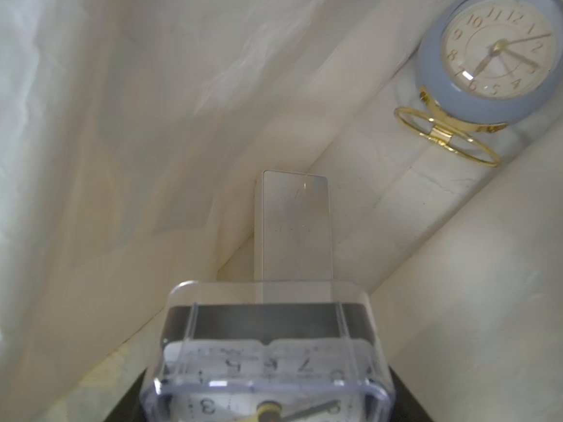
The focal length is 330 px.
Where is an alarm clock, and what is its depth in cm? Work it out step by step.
Position in the image: (497, 48)
Edge pixels: (432, 26), (543, 104)
Apparent size = sqrt((543 - 432)^2 + (104 - 26)^2) = 136 px
Physical size ≈ 8.5 cm
Distance from the camera = focal length * physical size / apparent size = 330 * 8.5 / 136 = 20.6 cm
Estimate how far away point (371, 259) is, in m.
0.27
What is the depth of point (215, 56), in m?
0.15
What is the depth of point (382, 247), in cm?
27.2
